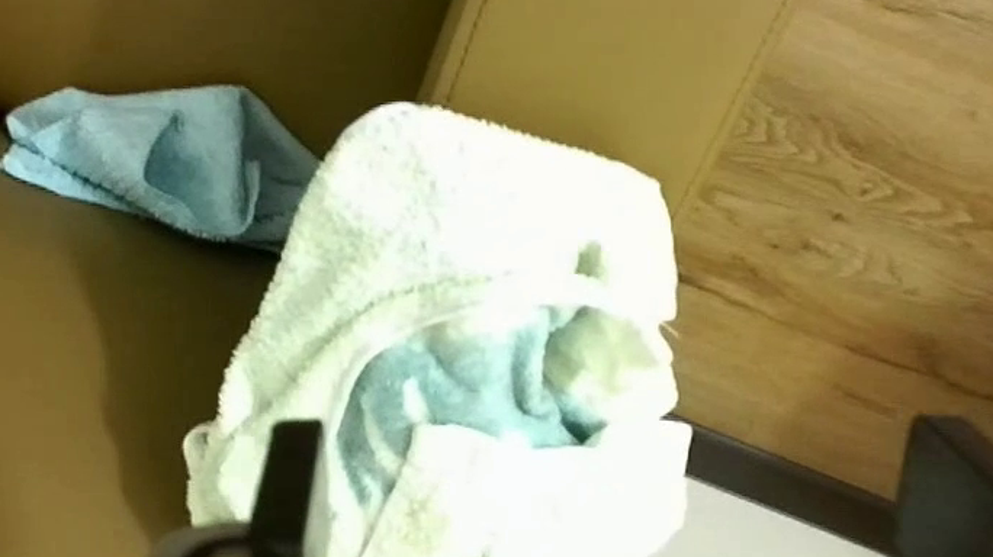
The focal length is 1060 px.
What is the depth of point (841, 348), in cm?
116.7
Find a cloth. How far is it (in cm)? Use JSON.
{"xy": [473, 182], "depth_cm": 32.7}
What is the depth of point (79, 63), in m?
0.646
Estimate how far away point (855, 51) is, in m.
1.043
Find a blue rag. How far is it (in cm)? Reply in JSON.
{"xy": [154, 161], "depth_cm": 61.1}
